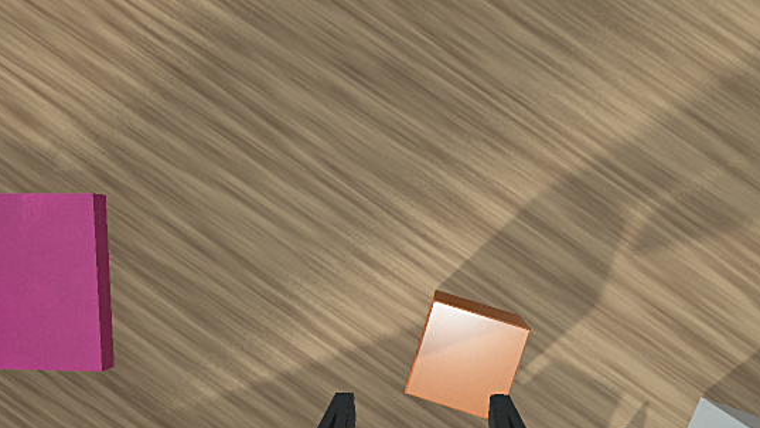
Which way to point x=647, y=23 from the tool tip, left or right?
(A) right
(B) left

(A)

Which way to the cube at x=466, y=353 from the tool tip, left or right?
(A) right
(B) left

(A)

Which way to the tile at x=21, y=281 from the tool tip, left or right?
(A) left
(B) right

(A)

